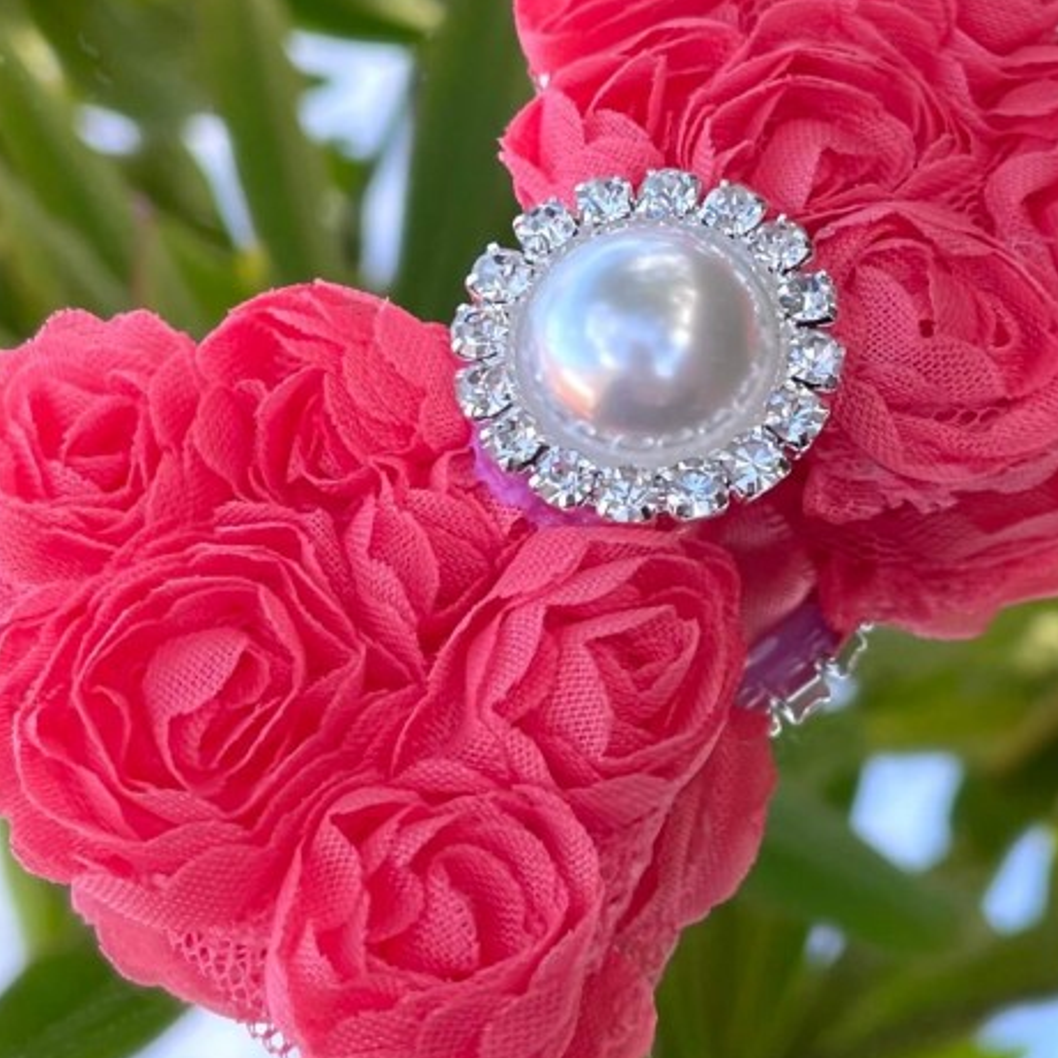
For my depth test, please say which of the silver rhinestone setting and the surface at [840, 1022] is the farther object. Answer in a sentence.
As for the silver rhinestone setting and the surface at [840, 1022], the farther away is the surface at [840, 1022].

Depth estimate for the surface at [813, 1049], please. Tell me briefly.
The surface at [813, 1049] sits 24.1 cm from the camera.

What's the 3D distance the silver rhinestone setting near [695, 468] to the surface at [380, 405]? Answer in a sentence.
Measured in 3D, the distance from the silver rhinestone setting near [695, 468] to the surface at [380, 405] is 1.9 cm.

